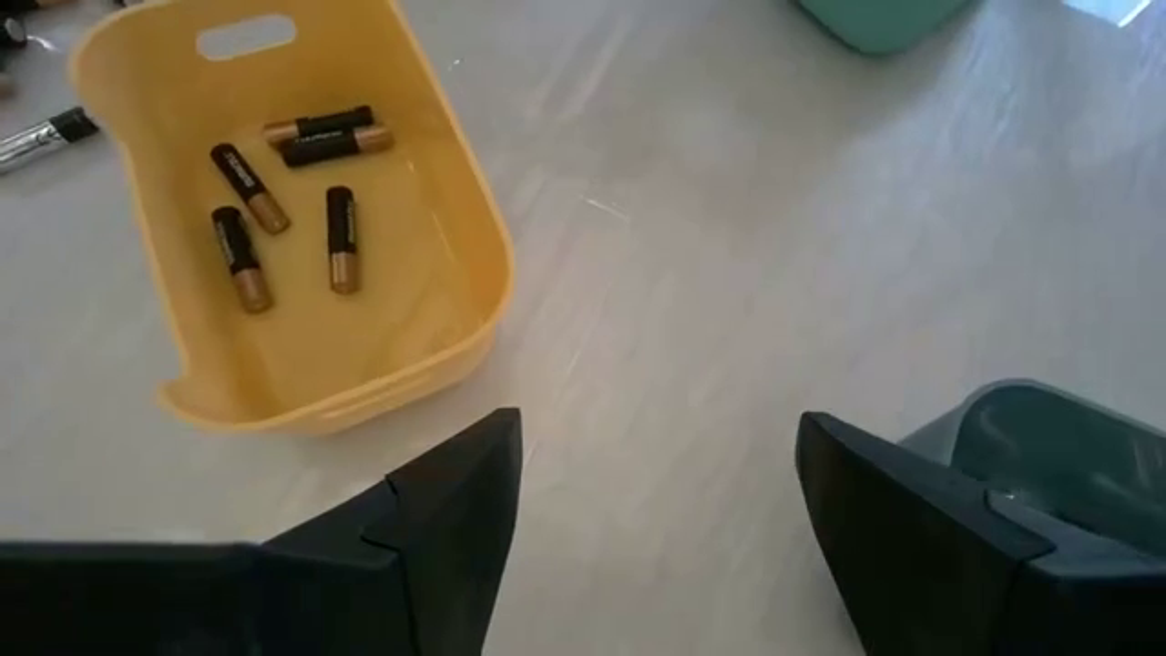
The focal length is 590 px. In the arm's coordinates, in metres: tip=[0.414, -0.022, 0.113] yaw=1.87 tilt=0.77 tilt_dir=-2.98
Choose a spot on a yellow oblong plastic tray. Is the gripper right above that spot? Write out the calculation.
Yellow oblong plastic tray: at (429, 203)
Spot straight below the gripper: (577, 513)
Gap right in the picture: about -0.063 m
Gap up in the picture: about 0.121 m
Picture right, in the arm's axes = (cos(yaw), sin(yaw)) = (cos(1.87), sin(1.87)) = (-0.295, 0.956)
Picture up, in the arm's axes = (-sin(yaw), cos(yaw)) = (-0.956, -0.295)
Move = gap right * picture right + gap up * picture up = -0.063 * (-0.295, 0.956) + 0.121 * (-0.956, -0.295) = (-0.097, -0.096) m
New position = tip + move = (0.414, -0.022) + (-0.097, -0.096) = (0.317, -0.118) m
Length of the move = sqrt((-0.097)^2 + (-0.096)^2) = 0.136 m
Lined up (within 0.02 m)? 0.136 >= 0.02, so no
